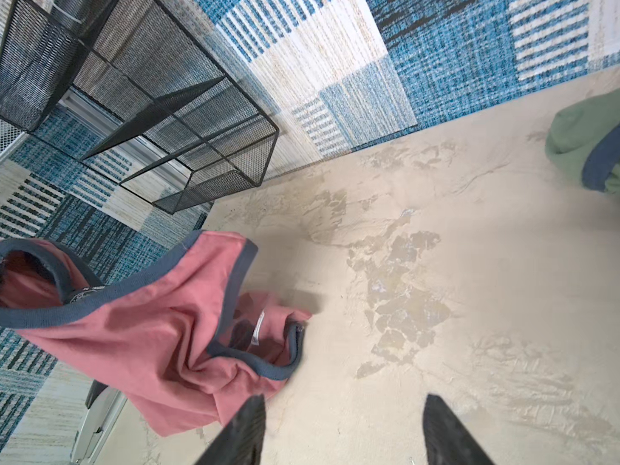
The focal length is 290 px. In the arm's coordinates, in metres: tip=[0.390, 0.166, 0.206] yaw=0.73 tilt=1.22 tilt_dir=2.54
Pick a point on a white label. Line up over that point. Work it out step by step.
White label: pixel (256, 330)
Spot straight below the gripper: (478, 460)
Error right in the image ≈ -0.230 m
Error up in the image ≈ 0.144 m
Image right, in the arm's axes = (cos(yaw), sin(yaw)) = (cos(0.73), sin(0.73)) = (0.745, 0.667)
Image up, in the arm's axes = (-sin(yaw), cos(yaw)) = (-0.667, 0.745)
Move = error right × image right + error up × image up = -0.230 × (0.745, 0.667) + 0.144 × (-0.667, 0.745) = (-0.267, -0.046) m
Goal = tip + move = (0.390, 0.166) + (-0.267, -0.046) = (0.123, 0.120) m
Length of the move = √((-0.267)² + (-0.046)²) = 0.271 m
Lined up already (within 0.02 m)? 0.271 ≥ 0.02, so no
